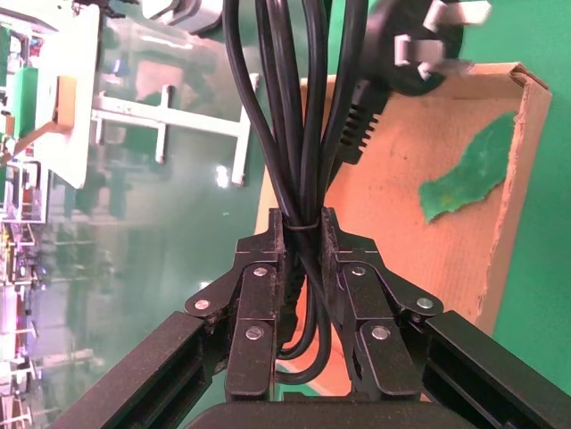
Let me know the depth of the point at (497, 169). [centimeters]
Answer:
30.9
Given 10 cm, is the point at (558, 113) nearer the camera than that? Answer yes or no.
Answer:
No.
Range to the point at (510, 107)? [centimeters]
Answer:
30.2
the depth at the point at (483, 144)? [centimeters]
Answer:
31.8
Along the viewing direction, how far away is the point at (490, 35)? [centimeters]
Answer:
31.3
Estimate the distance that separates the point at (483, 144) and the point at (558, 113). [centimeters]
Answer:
5.3
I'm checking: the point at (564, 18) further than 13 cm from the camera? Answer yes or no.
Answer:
Yes.
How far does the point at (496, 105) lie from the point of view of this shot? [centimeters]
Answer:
31.1
